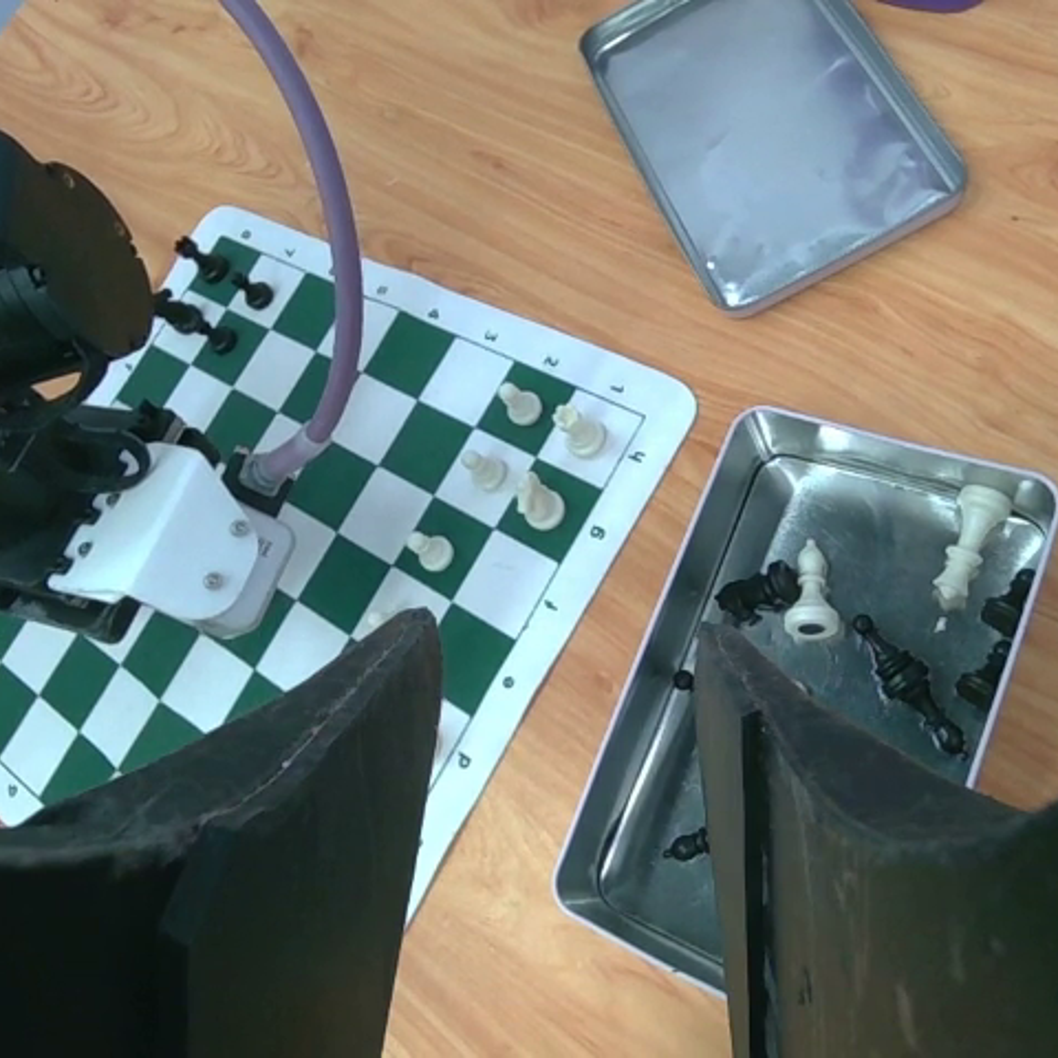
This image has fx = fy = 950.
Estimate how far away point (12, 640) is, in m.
0.50
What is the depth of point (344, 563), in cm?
44.2
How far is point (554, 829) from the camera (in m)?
0.37
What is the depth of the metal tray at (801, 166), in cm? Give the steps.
True size ≈ 12.1 cm
Edges: (648, 183), (887, 56)
Size in the image = √((887 − 648)² + (183 − 56)²) = 271 px
Distance = focal length × true size ÷ size in the image = 950 × 12.1 ÷ 271 = 42.4 cm
